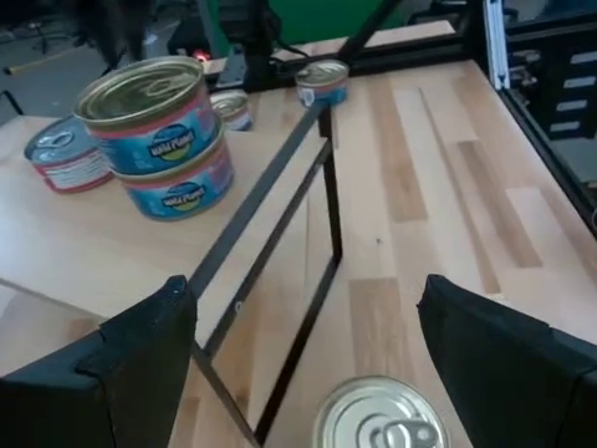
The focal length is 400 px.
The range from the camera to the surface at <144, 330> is 2.8 inches.
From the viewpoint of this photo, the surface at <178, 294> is 3.6 inches away.
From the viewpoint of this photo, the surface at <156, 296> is 3.6 inches away.
